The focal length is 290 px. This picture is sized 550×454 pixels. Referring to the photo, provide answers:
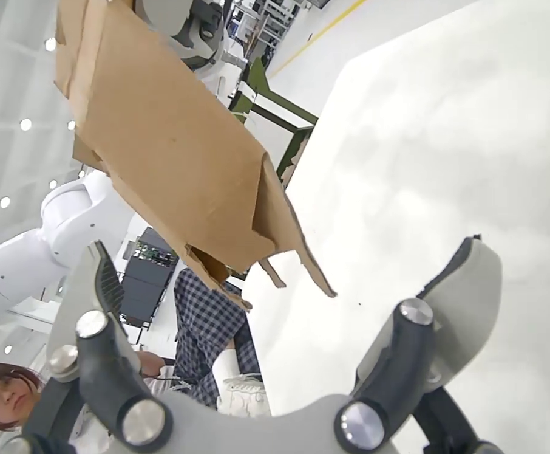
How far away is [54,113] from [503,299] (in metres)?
6.243

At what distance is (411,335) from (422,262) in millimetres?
229

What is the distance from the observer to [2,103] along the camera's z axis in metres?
3.565

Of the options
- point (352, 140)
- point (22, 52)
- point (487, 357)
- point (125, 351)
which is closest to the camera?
point (125, 351)

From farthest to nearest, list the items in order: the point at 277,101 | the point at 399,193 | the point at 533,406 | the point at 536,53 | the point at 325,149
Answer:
the point at 277,101 > the point at 325,149 > the point at 399,193 > the point at 536,53 > the point at 533,406

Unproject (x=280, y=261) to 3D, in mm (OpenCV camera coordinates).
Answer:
(8, 66, 564)

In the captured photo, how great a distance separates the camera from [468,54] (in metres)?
0.300

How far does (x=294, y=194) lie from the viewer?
62.8 cm

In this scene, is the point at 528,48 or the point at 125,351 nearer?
the point at 125,351

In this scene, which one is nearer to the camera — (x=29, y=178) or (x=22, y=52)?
(x=22, y=52)

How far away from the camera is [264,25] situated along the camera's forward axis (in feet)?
12.628

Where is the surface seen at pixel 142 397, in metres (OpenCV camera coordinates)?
(-0.029, 0.037, 0.061)

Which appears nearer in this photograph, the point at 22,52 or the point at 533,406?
the point at 533,406

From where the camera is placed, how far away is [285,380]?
417 millimetres

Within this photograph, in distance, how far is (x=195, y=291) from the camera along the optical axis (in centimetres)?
66.5

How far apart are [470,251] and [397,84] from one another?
1.342ft

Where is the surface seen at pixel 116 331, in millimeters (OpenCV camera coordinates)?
(-45, 29, 79)

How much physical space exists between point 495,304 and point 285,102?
89.1cm

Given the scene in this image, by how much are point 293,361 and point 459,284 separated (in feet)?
1.260

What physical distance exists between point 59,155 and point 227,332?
611.8cm

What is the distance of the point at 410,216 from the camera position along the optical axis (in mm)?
306

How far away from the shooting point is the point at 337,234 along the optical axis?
0.422 m

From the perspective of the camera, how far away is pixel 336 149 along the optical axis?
51.7cm
